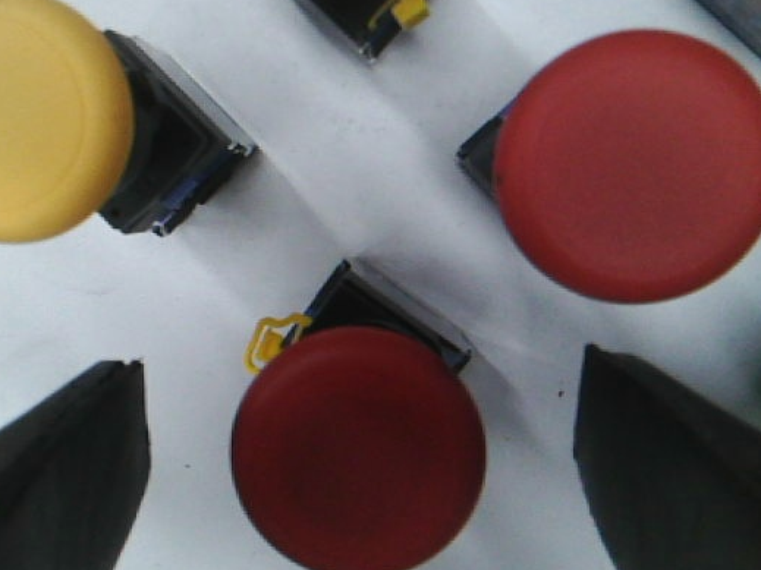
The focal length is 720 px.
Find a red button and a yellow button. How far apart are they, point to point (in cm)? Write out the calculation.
Red button: pixel (638, 172), depth: about 10.1 cm
Yellow button: pixel (12, 116), depth: about 10.6 cm
Offset across the image: about 9.0 cm
Depth offset = 10.6 - 10.1 = 0.5 cm
Distance = sqrt(offset across the image^2 + depth offset^2) = sqrt(9.0^2 + 0.5^2) = 9.0 cm
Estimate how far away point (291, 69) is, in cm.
17.8
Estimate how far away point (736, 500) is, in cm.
7.2
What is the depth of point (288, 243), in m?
0.182
